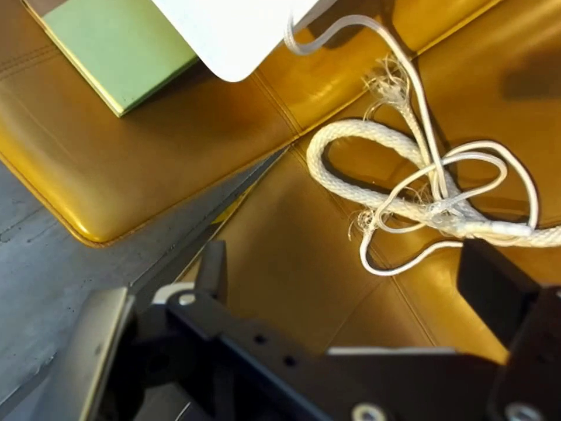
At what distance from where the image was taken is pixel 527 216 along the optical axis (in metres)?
0.444

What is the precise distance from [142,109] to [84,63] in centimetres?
6.4

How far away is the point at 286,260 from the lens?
1.572ft

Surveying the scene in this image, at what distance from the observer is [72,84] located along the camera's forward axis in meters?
0.391

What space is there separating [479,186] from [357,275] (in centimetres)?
17.2

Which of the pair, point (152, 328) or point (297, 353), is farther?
point (152, 328)

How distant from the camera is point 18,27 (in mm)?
379

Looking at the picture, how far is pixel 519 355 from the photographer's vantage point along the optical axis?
0.087m

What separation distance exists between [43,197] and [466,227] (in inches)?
16.43

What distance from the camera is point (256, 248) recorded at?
18.22 inches

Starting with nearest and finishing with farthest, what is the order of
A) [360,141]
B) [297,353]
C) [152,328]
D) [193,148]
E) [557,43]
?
[297,353] → [152,328] → [557,43] → [193,148] → [360,141]

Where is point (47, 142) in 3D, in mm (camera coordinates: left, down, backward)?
(204, -59, -370)

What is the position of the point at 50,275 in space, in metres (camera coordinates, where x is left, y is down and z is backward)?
(0.274, 0.077, -0.503)

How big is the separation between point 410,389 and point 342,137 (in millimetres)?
419

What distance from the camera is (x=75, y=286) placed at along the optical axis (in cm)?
51.9

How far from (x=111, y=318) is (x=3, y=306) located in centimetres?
45.3

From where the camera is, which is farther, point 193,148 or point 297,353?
point 193,148

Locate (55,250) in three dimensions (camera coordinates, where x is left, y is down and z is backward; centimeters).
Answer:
(27.4, 4.9, -51.3)

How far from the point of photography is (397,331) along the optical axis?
54.8cm

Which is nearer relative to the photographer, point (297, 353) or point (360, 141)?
point (297, 353)

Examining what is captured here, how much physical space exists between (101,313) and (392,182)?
42.9 cm

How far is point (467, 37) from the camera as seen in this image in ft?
1.249

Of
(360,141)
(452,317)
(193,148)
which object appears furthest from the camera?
(452,317)
